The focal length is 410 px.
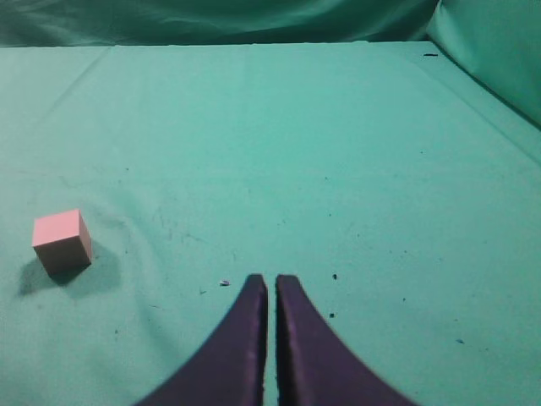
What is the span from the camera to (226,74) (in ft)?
1.885

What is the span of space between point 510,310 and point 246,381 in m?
0.266

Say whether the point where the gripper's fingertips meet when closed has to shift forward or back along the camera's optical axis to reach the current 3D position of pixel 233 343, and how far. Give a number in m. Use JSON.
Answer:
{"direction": "back", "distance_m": 0.042}

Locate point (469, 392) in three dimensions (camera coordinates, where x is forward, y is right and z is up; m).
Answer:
(0.230, 0.109, -0.113)

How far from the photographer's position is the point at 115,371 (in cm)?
24.1

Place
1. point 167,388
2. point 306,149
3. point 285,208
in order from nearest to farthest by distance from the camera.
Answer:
point 167,388, point 285,208, point 306,149

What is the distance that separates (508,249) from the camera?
316 mm

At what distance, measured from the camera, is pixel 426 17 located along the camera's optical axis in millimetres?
655

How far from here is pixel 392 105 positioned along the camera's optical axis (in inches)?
19.64

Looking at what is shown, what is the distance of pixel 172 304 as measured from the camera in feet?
0.910

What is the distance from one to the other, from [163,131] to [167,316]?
0.803 ft

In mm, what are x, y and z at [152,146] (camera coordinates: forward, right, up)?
(435, -125, 43)

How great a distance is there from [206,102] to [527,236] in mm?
366

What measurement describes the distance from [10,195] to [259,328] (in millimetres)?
370

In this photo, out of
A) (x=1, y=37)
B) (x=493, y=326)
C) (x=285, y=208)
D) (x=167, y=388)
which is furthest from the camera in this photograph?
(x=1, y=37)

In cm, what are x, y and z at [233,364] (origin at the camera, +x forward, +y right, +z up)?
(7.2, -0.7, -3.1)

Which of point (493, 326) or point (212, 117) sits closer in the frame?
point (493, 326)

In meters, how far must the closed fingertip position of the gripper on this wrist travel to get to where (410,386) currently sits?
0.161

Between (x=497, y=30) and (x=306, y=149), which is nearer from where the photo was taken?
(x=306, y=149)

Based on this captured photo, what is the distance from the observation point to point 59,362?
247 mm

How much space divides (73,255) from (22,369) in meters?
0.079

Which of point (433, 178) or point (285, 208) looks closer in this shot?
point (285, 208)

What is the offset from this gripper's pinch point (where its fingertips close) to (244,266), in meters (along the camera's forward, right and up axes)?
(0.182, -0.019, -0.032)

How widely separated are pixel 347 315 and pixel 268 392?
0.072m

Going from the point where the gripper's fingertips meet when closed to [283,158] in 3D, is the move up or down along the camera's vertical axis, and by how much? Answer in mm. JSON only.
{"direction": "up", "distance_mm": 55}

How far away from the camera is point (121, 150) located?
1.410 feet

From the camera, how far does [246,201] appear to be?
36.2 cm
